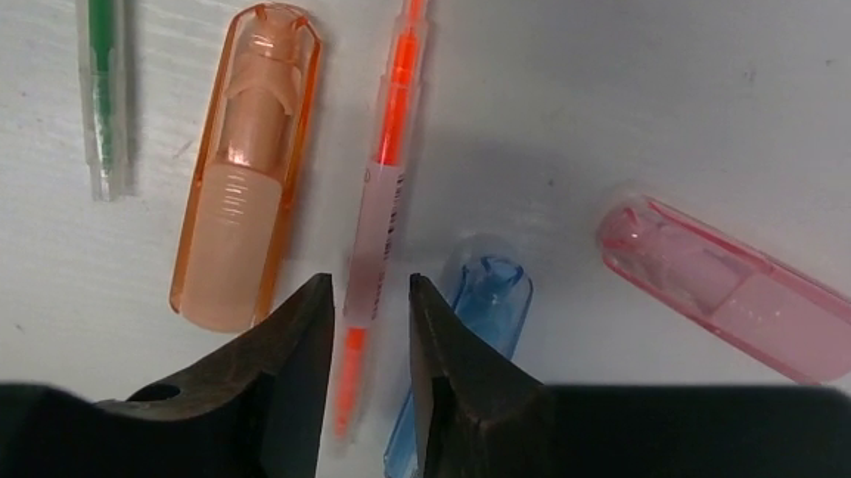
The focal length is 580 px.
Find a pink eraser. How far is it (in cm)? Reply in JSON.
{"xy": [726, 295], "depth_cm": 15.1}
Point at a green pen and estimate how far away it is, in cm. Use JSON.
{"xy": [101, 86], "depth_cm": 13.5}
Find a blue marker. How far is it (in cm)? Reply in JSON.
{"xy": [490, 295], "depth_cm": 15.3}
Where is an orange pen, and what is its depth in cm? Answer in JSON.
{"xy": [404, 59], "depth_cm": 13.1}
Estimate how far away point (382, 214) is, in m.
0.15
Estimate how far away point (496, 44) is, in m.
0.13
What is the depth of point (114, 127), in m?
0.14
